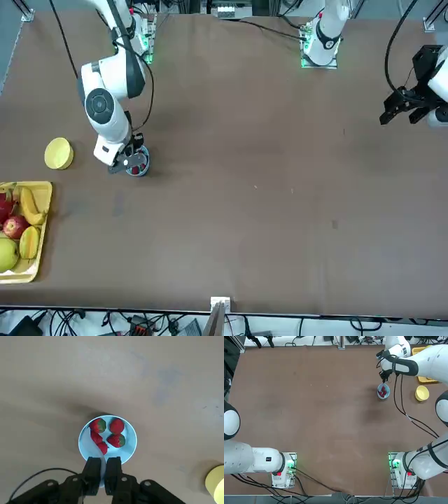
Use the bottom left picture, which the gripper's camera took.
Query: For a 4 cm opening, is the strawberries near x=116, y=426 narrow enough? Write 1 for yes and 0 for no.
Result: 1
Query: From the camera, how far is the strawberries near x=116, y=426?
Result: 28.4 cm
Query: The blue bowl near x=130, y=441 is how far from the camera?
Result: 29.9 cm
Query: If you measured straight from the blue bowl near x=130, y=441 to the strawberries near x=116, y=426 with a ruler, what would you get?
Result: 4.9 cm
